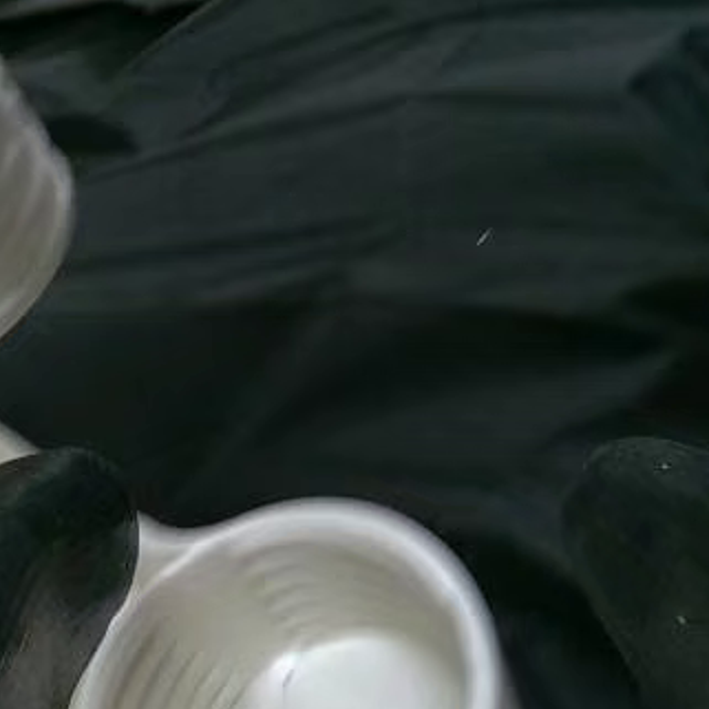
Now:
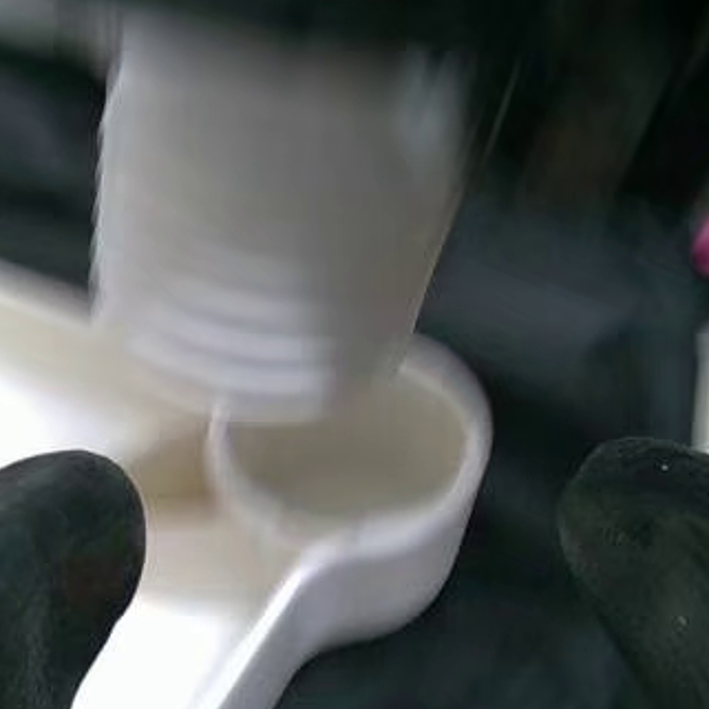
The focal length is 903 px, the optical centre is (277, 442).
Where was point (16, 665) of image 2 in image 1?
on the gripper
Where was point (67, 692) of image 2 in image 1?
on the gripper
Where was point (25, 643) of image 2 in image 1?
on the gripper
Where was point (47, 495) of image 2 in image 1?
on the gripper
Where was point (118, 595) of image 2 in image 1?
on the gripper
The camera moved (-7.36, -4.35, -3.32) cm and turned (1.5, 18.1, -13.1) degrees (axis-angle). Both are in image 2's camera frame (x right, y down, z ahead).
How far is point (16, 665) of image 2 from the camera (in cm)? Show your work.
Match in image 1: it moves with the camera, so can't triangulate
Depth by eye: about 6.8 cm
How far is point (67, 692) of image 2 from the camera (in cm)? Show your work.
Match in image 1: it moves with the camera, so can't triangulate
Depth by eye: about 8.1 cm
